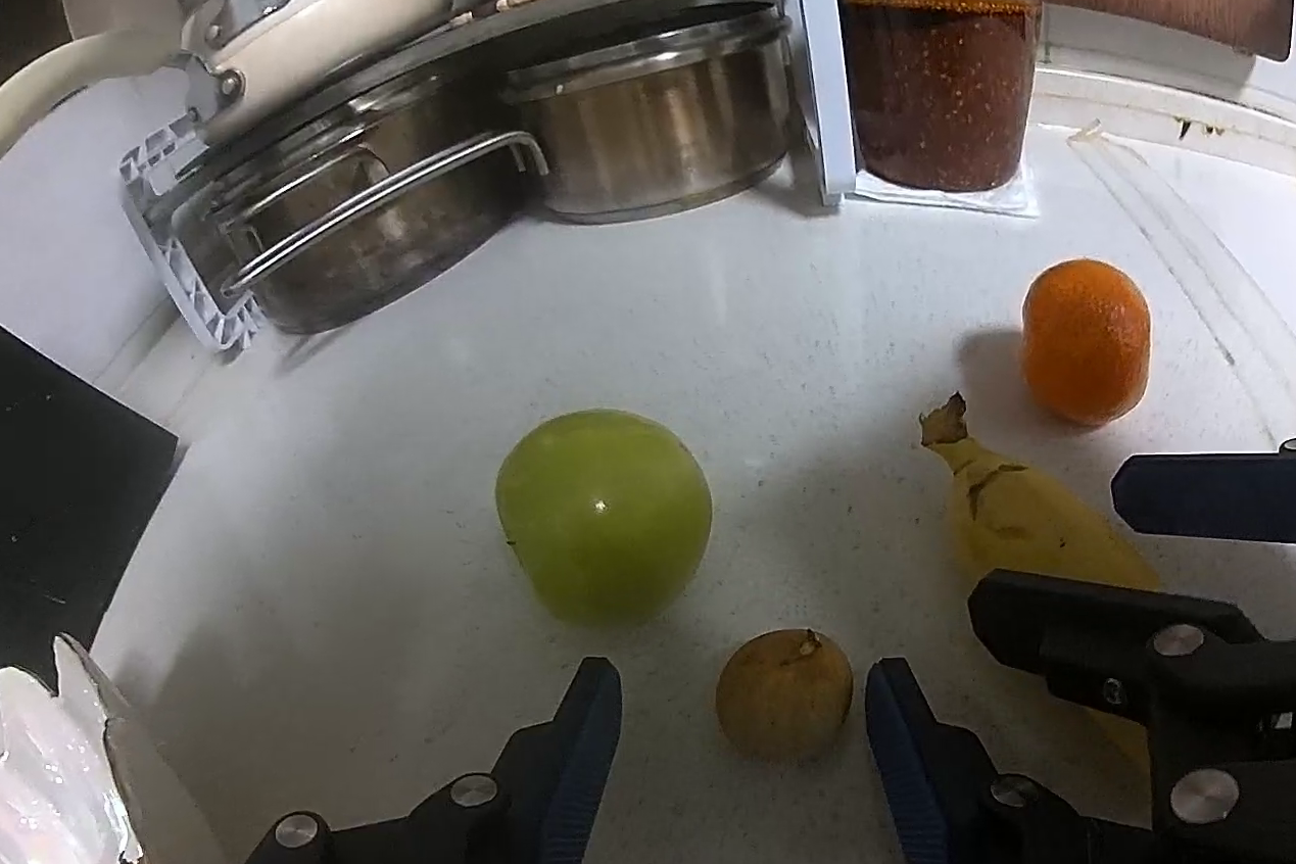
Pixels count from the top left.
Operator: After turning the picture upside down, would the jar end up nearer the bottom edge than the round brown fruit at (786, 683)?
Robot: yes
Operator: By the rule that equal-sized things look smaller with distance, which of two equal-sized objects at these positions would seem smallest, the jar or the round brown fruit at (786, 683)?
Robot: the jar
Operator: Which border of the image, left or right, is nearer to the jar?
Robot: right
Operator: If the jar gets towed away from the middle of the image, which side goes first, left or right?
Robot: right
